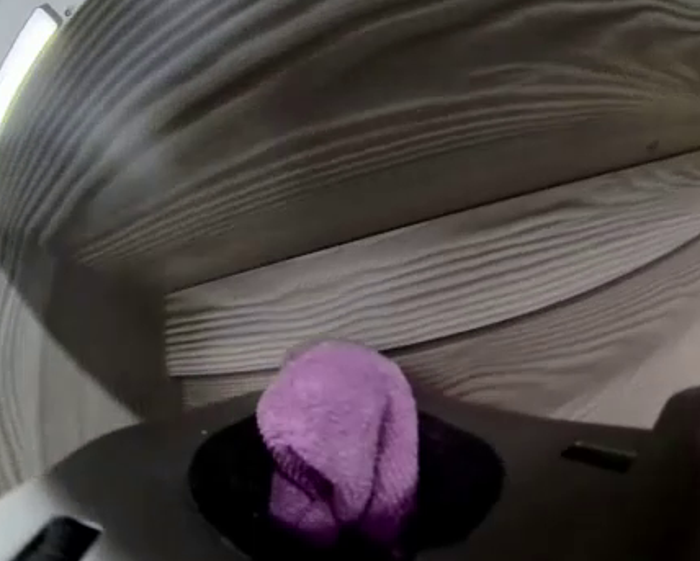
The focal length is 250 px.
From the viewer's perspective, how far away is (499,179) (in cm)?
9.0

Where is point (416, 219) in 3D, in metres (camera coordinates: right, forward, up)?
(0.030, 0.108, 0.027)

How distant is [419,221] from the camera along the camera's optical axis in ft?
0.357

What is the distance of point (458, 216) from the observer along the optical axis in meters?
0.107

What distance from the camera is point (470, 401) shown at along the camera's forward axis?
92 millimetres

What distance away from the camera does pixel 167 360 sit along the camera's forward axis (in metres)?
0.108

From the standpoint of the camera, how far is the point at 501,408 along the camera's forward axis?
8.8 centimetres

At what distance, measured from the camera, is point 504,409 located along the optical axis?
0.288 feet

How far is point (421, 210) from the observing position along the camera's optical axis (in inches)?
3.99

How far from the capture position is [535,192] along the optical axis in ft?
0.332
